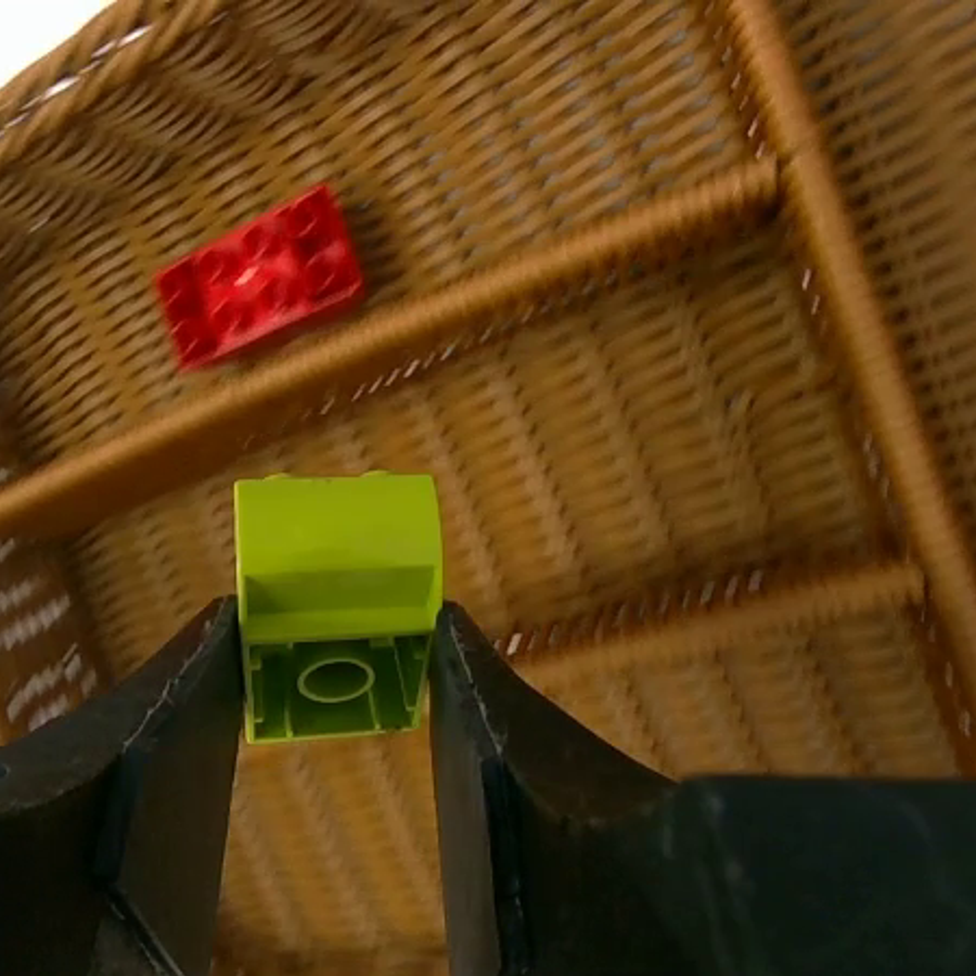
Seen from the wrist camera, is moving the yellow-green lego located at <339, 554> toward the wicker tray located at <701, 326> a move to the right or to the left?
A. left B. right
B
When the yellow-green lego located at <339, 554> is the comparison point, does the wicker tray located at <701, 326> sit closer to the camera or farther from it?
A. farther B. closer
A
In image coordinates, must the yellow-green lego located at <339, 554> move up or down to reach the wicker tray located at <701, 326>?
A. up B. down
A
